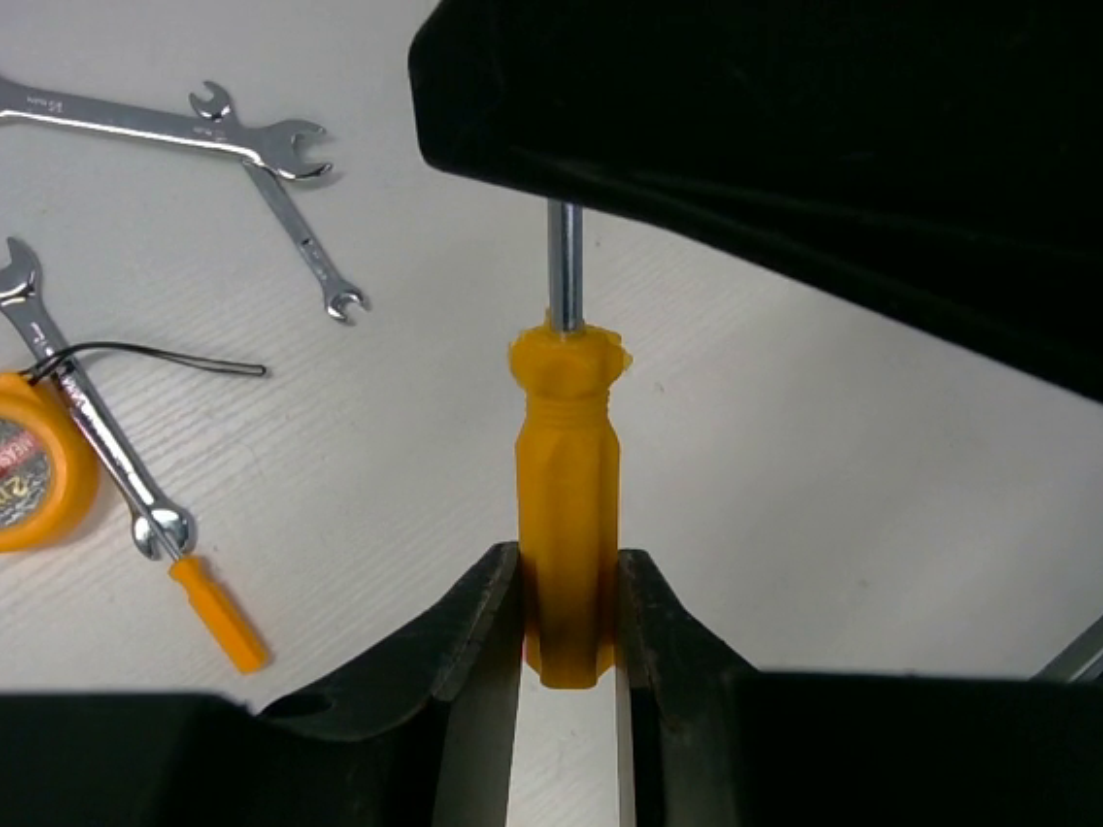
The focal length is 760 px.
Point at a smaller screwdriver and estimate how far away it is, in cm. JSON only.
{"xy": [216, 608], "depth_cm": 28.5}
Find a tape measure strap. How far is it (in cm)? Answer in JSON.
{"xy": [158, 354], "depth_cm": 29.0}
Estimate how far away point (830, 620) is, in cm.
34.8
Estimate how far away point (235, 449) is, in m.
0.296
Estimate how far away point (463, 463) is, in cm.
31.5
